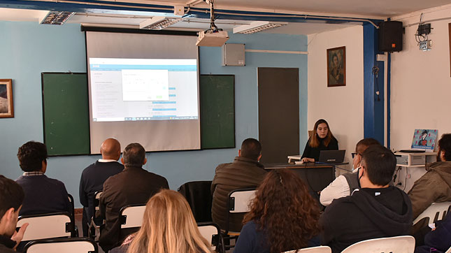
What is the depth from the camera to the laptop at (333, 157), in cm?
615.6
